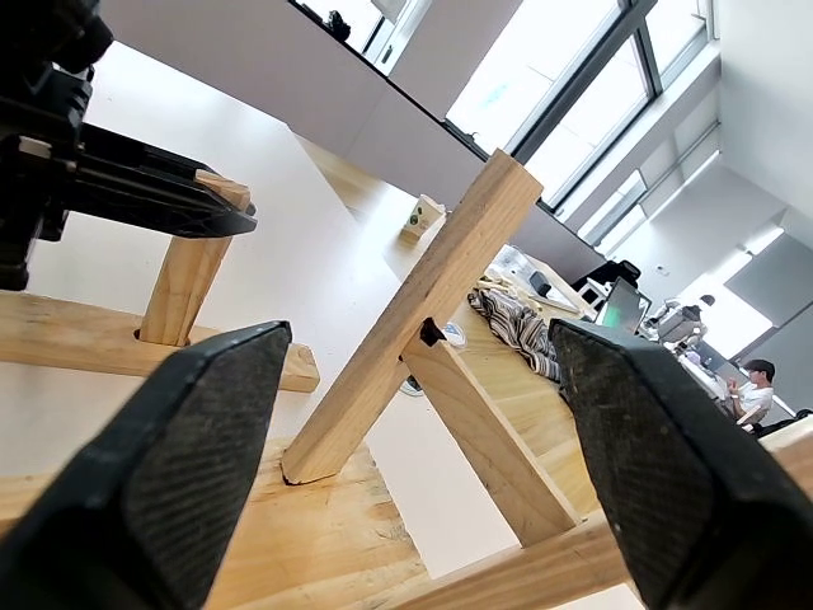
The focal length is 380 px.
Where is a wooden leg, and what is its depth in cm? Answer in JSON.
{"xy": [492, 210], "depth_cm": 18.8}
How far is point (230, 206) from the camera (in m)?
0.21
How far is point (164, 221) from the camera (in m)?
0.18
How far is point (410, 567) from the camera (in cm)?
22.6
